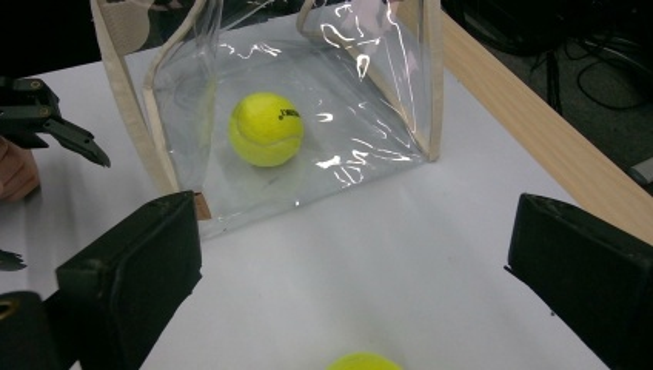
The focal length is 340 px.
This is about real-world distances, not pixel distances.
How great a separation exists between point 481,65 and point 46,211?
1.680 ft

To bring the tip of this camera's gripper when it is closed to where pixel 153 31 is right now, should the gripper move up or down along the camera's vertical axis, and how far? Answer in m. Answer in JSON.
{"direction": "up", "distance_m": 0.098}

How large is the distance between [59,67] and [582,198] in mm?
1296

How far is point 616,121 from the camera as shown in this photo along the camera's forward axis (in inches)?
49.04

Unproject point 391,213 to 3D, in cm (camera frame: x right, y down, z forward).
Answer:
(5.9, 2.6, 30.2)

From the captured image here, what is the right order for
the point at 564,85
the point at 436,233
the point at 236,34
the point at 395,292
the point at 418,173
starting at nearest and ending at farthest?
the point at 395,292 → the point at 436,233 → the point at 418,173 → the point at 236,34 → the point at 564,85

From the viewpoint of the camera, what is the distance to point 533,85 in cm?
134.9

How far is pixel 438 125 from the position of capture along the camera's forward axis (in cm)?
30.8

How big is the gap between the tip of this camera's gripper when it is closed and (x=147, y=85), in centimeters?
15.4

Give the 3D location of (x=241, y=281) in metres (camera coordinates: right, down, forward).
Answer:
(-0.068, 0.077, 0.267)

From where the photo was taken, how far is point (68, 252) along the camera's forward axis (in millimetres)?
275

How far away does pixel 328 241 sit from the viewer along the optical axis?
0.287 metres

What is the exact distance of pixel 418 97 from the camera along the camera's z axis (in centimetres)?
33.3

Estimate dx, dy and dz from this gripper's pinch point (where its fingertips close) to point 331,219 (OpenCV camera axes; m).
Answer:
(-0.004, 0.024, 0.185)

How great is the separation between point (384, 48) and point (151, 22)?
26.1cm

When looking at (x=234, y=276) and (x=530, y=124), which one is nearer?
(x=234, y=276)

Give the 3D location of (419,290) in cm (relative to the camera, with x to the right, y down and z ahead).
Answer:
(7.5, 8.5, 26.7)

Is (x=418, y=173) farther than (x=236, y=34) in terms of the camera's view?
No

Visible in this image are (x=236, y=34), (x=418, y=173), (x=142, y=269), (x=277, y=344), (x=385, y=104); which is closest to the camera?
(x=142, y=269)

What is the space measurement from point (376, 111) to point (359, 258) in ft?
0.552

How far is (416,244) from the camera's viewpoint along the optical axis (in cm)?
28.7

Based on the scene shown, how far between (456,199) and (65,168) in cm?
37.2

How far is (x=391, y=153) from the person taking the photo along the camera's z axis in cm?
33.7

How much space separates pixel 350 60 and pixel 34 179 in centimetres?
33.9

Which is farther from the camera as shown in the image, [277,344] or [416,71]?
[416,71]

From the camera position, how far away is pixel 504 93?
417 millimetres

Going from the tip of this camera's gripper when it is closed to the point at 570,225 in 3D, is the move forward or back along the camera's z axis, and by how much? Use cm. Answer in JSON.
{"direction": "back", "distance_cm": 3.9}
